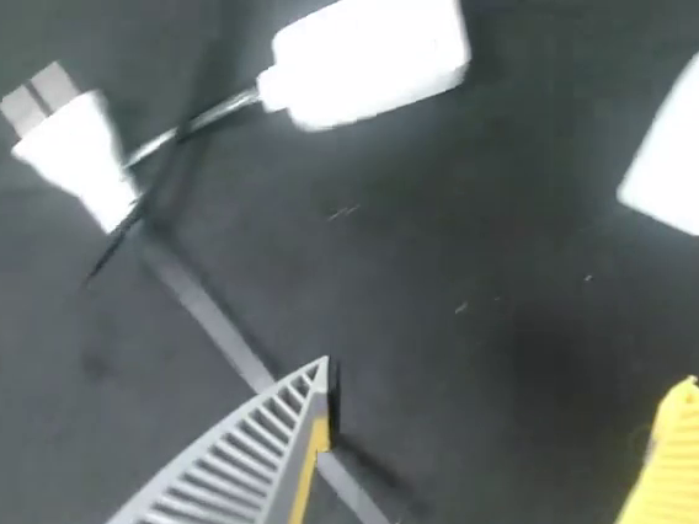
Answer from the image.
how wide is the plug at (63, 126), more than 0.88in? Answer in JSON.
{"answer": true}
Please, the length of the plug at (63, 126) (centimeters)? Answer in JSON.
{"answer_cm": 5.7}
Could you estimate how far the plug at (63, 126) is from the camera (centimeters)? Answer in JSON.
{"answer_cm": 19.3}
